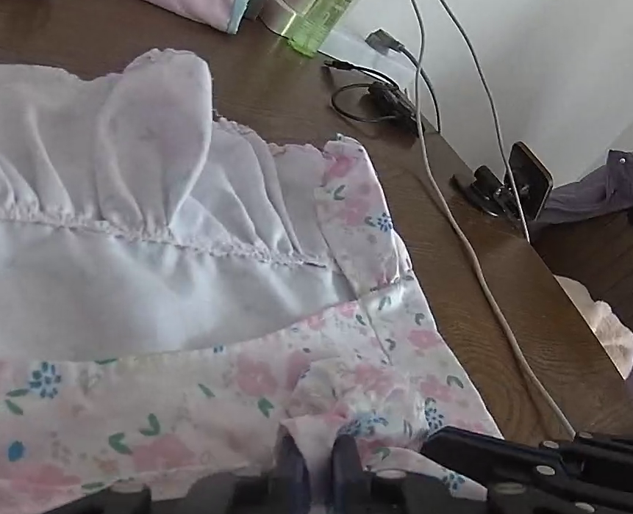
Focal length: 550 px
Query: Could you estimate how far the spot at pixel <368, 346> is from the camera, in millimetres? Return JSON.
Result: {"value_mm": 230}
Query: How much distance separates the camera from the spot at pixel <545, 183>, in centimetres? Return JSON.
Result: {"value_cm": 52.5}
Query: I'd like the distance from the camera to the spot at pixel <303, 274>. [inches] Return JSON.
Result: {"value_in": 9.5}
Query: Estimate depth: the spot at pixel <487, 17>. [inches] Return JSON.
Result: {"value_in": 30.8}
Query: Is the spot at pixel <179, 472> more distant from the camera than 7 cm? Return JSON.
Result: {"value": true}
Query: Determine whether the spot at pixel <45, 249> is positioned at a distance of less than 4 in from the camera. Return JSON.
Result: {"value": false}
